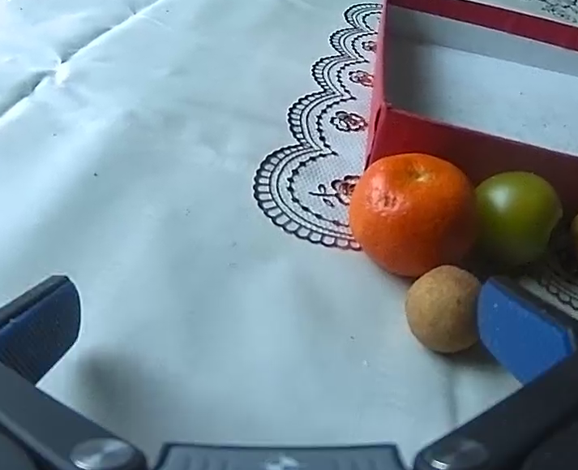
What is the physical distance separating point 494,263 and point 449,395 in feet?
0.209

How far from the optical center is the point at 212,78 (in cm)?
29.5

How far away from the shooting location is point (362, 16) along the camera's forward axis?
0.401 m

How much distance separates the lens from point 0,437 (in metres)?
0.065

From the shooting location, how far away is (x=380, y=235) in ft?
0.640

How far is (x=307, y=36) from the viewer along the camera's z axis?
0.355 meters

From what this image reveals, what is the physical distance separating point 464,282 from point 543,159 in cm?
7.3

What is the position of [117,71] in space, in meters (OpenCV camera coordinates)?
(-0.086, -0.080, 0.285)

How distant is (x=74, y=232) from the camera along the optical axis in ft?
0.646

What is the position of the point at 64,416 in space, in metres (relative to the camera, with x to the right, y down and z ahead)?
(-0.029, 0.025, 0.073)

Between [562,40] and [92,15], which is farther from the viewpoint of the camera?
[562,40]

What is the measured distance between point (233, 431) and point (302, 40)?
0.847ft

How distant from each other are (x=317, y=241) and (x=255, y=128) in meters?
0.074

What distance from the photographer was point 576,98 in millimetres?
341

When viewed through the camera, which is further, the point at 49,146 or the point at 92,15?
the point at 92,15

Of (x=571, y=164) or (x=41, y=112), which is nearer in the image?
(x=571, y=164)

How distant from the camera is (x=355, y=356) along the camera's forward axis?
0.177 m

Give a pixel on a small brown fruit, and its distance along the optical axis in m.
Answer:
(444, 307), 0.172 m
